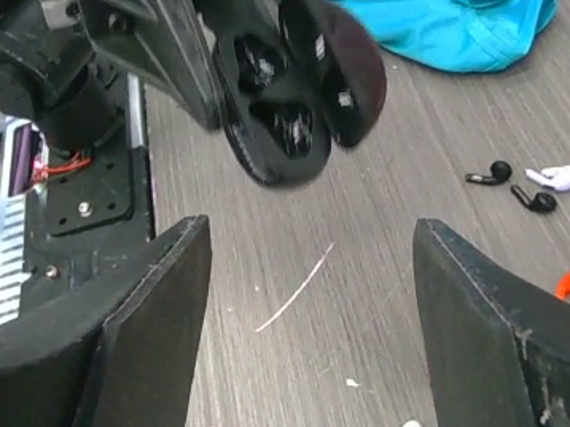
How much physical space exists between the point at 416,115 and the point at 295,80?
1.090ft

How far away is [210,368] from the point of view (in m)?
0.417

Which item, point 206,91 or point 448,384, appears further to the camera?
point 206,91

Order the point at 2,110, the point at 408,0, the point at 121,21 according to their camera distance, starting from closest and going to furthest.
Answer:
the point at 121,21, the point at 2,110, the point at 408,0

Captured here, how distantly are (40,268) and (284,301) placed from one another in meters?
0.192

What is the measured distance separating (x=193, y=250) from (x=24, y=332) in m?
0.052

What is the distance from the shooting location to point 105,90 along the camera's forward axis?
20.20 inches

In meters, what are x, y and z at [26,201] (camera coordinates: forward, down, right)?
(0.520, -0.011, -0.210)

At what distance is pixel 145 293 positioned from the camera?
0.327ft

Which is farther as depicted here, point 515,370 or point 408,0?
point 408,0

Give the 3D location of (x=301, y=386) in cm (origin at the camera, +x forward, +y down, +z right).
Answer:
(39.7, 10.6, 1.1)

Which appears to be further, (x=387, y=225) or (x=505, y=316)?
(x=387, y=225)

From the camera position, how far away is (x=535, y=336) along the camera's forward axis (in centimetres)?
7.6

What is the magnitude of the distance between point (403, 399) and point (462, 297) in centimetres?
30.0

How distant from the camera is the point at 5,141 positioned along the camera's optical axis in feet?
1.867

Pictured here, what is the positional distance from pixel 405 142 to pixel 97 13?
0.991ft

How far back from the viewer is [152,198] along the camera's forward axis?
50.3cm

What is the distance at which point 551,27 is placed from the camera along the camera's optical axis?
493 mm

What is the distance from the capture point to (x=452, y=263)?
0.361 ft

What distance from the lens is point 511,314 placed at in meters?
0.086

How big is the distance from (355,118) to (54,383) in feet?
0.353

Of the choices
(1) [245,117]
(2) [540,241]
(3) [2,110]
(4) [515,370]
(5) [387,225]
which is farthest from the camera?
(3) [2,110]

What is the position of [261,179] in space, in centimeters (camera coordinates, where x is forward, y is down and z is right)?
(16.8, -0.9, -0.6)
